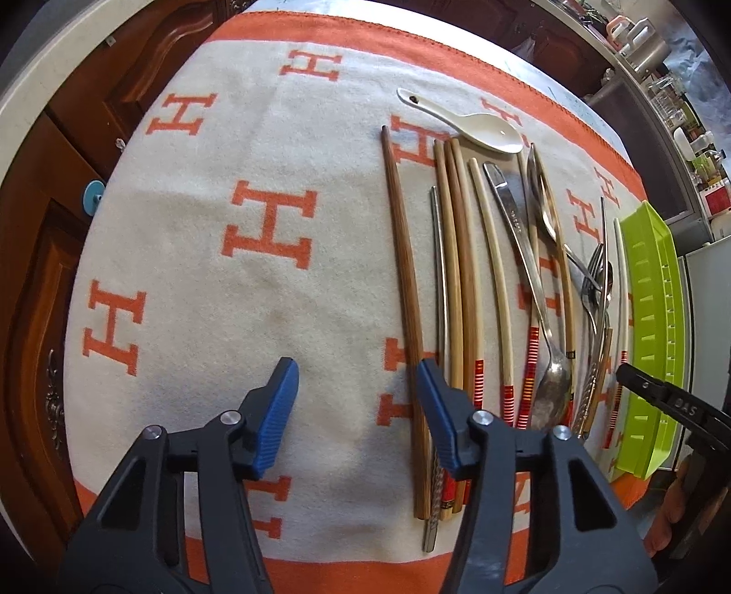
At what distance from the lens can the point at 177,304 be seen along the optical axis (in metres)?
0.12

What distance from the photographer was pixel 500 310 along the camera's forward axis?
15.0 centimetres

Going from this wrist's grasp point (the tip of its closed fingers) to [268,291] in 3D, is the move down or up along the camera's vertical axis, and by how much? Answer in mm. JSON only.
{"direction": "up", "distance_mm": 33}

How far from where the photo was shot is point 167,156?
0.13 meters

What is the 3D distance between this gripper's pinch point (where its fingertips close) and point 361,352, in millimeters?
4

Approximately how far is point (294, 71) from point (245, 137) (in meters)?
0.08

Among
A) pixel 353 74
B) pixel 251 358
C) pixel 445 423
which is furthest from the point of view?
pixel 353 74

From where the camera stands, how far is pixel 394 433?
0.416 feet

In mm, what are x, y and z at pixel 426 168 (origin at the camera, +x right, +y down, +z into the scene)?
(43, -75, 164)

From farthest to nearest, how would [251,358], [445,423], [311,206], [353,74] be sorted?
1. [353,74]
2. [311,206]
3. [251,358]
4. [445,423]

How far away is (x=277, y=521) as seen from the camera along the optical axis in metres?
0.10

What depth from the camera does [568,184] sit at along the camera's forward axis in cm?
19.8

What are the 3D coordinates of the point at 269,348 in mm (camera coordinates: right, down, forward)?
(-42, 29, 125)

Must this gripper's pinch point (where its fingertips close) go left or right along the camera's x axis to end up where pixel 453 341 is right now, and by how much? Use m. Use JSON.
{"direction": "right", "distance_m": 0.050}

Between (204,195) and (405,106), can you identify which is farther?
(405,106)

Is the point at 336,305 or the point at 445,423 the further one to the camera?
the point at 336,305

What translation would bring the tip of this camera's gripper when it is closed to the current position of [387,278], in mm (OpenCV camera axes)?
(15, -39, 13)

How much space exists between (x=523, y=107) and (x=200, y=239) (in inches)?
12.42

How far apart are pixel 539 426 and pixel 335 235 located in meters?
0.17

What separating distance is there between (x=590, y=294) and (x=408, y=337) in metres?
0.17

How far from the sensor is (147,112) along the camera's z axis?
13.6 centimetres

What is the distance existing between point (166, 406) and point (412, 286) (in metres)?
0.14

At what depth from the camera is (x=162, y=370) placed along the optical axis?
0.11 meters

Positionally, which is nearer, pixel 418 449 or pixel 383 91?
pixel 418 449

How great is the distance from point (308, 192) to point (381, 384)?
10.7 cm

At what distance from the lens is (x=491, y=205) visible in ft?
0.55

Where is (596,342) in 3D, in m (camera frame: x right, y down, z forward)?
(0.190, 0.044, 0.162)
